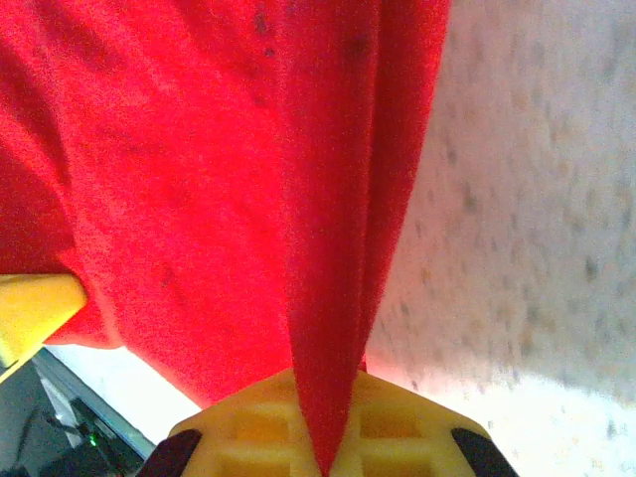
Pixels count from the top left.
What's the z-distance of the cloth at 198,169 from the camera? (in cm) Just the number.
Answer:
11.8
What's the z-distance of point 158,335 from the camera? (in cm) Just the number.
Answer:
15.5
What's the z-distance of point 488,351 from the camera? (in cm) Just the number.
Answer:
9.6
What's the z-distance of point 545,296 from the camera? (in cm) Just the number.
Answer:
8.3
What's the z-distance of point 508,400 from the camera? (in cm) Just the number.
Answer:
9.7
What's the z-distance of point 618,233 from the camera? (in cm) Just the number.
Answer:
7.1
